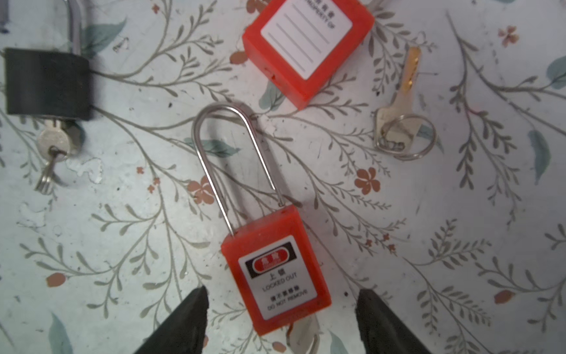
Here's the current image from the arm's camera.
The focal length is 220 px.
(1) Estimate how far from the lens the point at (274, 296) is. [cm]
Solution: approximately 10.2cm
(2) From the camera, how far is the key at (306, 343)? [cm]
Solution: approximately 11.2cm
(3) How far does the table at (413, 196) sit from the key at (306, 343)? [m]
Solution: approximately 0.092m
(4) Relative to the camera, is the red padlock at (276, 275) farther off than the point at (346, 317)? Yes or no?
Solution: no
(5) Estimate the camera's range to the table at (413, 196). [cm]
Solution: approximately 12.0cm
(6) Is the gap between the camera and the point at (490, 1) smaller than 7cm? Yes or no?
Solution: no
